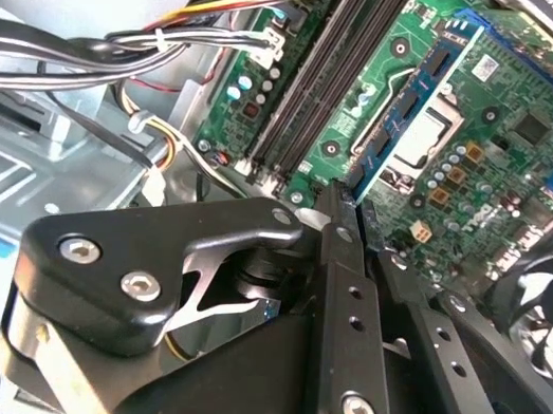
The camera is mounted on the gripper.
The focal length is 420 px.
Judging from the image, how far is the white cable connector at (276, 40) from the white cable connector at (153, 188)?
around 10.3 centimeters
